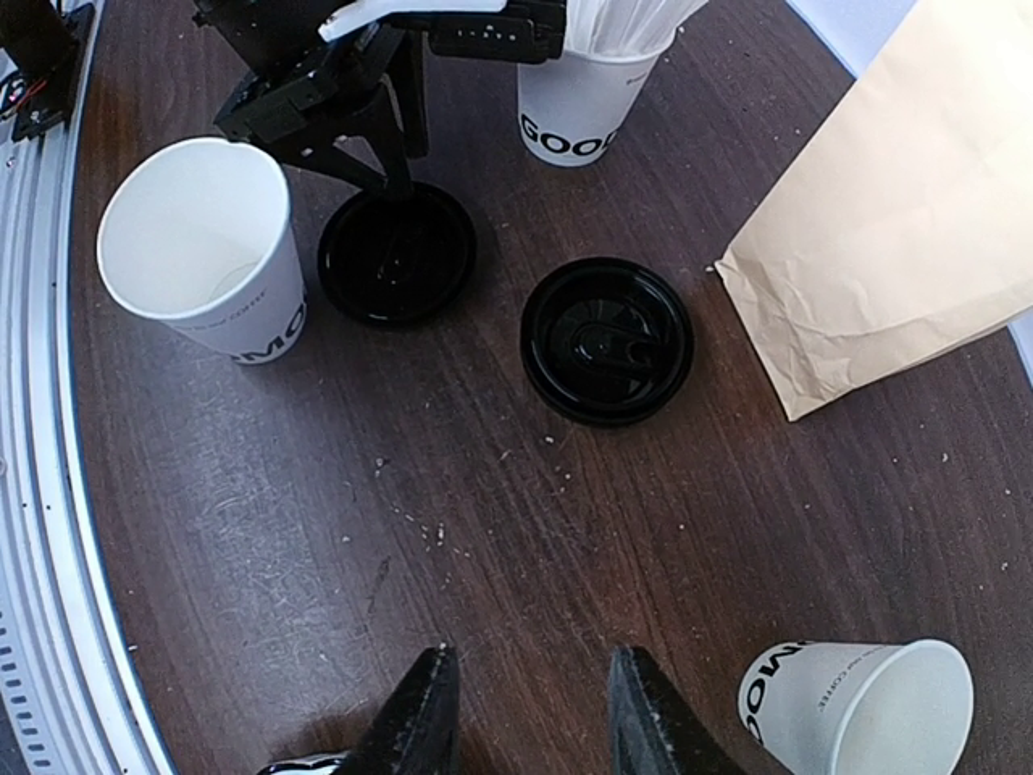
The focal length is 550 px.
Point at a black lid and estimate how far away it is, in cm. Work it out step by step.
Pixel: (607, 343)
Opposite edges: (522, 342), (693, 342)
Size in the image = 693 - 522 = 171 px
True size ~ 8.8 cm
Depth = focal length * true size / size in the image = 550 * 8.8 / 171 = 28.3 cm
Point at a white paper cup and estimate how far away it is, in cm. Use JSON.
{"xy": [196, 241], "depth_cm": 23.6}
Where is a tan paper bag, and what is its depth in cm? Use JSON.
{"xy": [883, 254], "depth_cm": 19.5}
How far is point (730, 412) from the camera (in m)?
0.305
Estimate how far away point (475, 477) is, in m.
0.281
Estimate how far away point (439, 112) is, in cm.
34.7
